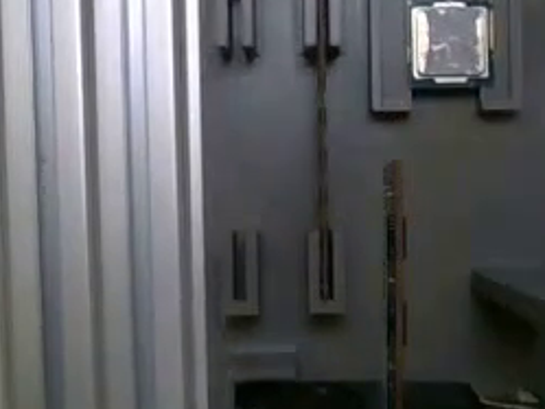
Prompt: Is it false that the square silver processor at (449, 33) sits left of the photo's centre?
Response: yes

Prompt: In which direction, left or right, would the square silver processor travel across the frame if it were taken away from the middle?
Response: right

